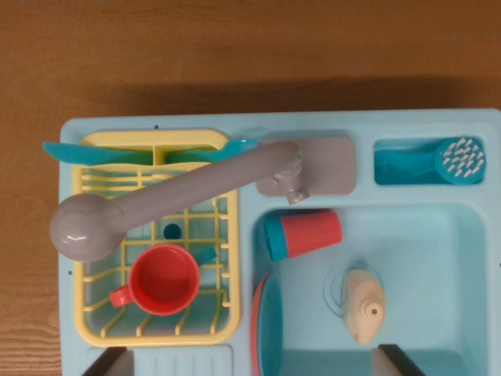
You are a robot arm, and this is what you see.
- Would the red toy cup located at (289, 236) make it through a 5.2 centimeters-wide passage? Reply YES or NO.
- YES
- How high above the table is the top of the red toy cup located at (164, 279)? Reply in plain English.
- It reaches 11.8 centimeters.
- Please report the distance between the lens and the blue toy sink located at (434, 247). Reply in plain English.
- Looks like 47.2 centimeters.
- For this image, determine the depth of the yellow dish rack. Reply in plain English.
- Approximately 44.2 centimeters.
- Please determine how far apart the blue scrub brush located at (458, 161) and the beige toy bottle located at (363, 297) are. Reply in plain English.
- I get 13.8 centimeters.
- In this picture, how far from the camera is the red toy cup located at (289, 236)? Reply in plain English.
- Roughly 43.5 centimeters from the viewpoint.
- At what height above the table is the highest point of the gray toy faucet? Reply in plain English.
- It reaches 29.8 centimeters.
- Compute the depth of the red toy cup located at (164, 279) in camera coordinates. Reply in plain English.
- About 43.8 centimeters from the camera.
